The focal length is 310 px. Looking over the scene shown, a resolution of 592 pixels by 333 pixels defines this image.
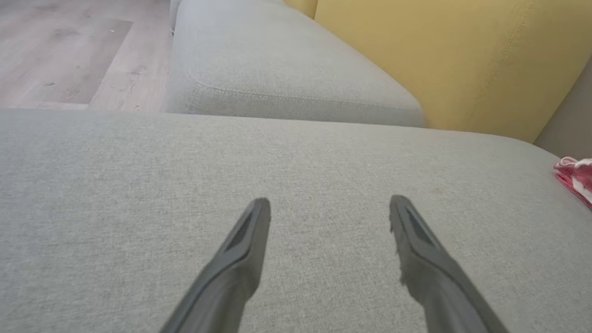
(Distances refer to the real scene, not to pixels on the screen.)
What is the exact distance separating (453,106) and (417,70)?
16.7 cm

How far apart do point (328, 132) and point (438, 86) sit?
49.9 centimetres

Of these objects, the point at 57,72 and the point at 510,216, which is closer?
the point at 510,216

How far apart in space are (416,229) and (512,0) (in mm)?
742

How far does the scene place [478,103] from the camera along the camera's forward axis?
26.34 inches

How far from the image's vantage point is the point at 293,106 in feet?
1.99

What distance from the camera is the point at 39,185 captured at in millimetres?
228

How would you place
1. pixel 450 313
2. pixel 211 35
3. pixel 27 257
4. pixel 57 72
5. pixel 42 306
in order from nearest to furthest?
pixel 450 313 < pixel 42 306 < pixel 27 257 < pixel 211 35 < pixel 57 72

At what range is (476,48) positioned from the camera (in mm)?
649

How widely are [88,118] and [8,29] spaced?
5.786 feet

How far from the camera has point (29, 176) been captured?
23.4 centimetres

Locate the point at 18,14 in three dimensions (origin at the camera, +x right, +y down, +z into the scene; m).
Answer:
(-1.485, -0.815, 1.755)

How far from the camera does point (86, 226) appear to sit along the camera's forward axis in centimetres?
20.3

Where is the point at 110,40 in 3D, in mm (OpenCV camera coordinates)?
(-950, -652, 1690)

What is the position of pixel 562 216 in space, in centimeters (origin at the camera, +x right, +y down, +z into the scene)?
(31.2, 5.8, 32.3)

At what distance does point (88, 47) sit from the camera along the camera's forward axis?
1546 mm

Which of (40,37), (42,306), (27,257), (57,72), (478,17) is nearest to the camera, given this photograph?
(42,306)

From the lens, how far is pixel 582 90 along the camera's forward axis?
68.7 centimetres

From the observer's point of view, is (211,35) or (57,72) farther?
(57,72)

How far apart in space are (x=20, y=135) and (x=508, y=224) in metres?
0.45

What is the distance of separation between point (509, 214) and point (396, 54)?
2.381ft

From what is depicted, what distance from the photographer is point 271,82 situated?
61.1cm

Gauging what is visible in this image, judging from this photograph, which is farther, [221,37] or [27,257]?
[221,37]
